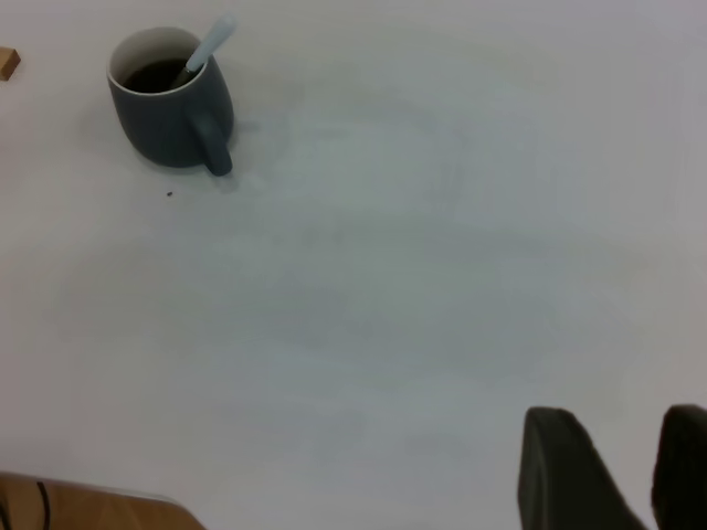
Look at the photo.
Where along the depth axis is the cup located at <167, 123>, counting from the camera? Report lengths in centimeters. Reply in plain English. -> Its depth is about 53.2cm.
Where along the depth axis is pixel <176, 233>, counting from the camera? Report lengths in centimeters. Reply in plain English. -> Its depth is about 55.7cm.
Where along the depth axis is pixel <484, 245>, counting from the camera? Report lengths in centimeters. Reply in plain English. -> Its depth is about 55.7cm.
Where along the depth axis is pixel <289, 226>, counting from the camera? Report lengths in centimeters. Reply in plain English. -> Its depth is about 56.3cm.
